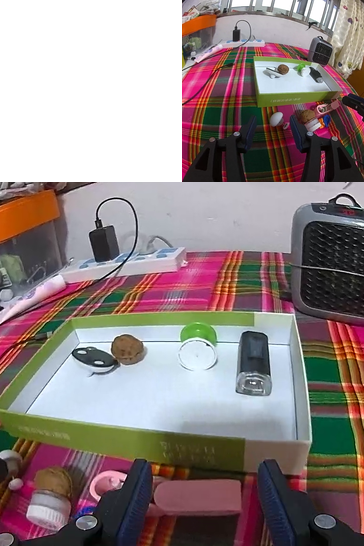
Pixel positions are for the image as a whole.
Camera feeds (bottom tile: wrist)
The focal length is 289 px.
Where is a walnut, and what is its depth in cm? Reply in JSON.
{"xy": [129, 349], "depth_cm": 25.8}
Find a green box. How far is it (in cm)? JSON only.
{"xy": [120, 434], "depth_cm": 17.2}
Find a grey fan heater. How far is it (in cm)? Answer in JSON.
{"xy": [343, 267], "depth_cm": 25.1}
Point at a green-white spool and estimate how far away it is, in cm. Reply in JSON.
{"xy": [198, 346], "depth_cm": 23.9}
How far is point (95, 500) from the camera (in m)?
0.172
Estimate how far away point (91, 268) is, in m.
0.480
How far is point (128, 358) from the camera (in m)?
0.261
